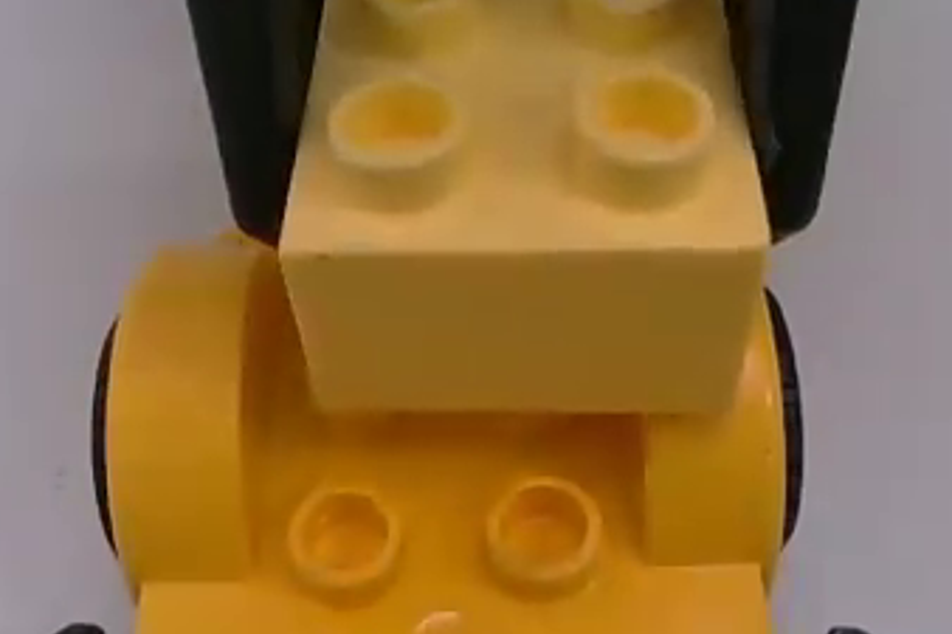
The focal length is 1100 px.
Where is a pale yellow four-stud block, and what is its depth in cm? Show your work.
Pixel: (525, 215)
Opposite edges: (294, 174), (759, 174)
Size in the image = 759 - 294 = 465 px
True size: about 3.3 cm
Depth = focal length * true size / size in the image = 1100 * 3.3 / 465 = 7.8 cm
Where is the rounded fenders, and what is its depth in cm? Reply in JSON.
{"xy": [178, 429], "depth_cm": 9.0}
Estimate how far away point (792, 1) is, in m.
0.075
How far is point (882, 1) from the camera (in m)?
0.164
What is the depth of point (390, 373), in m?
0.084
